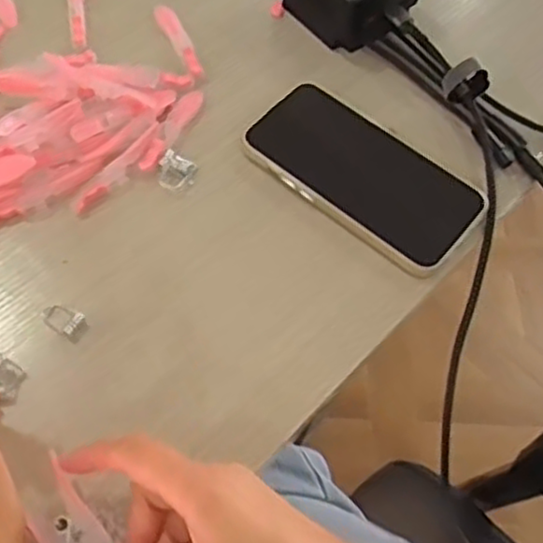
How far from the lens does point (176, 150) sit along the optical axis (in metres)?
0.441

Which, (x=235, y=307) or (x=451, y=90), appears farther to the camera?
(x=451, y=90)

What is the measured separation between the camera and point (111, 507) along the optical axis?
34.0cm

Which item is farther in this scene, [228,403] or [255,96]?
[255,96]

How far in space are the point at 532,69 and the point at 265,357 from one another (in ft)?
1.124

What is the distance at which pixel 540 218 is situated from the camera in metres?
1.322

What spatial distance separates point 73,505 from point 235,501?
3.17 inches

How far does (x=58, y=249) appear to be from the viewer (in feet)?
1.322

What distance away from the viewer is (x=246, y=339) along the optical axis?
39.0cm

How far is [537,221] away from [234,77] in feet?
3.239

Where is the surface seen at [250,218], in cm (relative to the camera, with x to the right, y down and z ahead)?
(-1.3, -3.2, 42.3)

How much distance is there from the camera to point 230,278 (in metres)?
0.404

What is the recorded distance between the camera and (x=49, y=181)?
0.415 metres

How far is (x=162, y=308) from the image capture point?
1.286ft

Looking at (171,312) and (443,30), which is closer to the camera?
(171,312)

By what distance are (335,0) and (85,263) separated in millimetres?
238

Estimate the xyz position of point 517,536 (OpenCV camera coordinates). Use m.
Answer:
(0.359, 0.388, 1.079)

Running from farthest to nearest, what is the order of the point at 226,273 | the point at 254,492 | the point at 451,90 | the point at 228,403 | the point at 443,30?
the point at 443,30 → the point at 451,90 → the point at 226,273 → the point at 228,403 → the point at 254,492

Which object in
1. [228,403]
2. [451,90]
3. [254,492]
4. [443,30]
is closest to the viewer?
[254,492]

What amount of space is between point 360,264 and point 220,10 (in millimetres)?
227

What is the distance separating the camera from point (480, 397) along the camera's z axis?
4.019 ft

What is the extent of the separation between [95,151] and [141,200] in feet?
0.145

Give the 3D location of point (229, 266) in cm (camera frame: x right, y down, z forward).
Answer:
(-2.5, -0.3, 40.7)
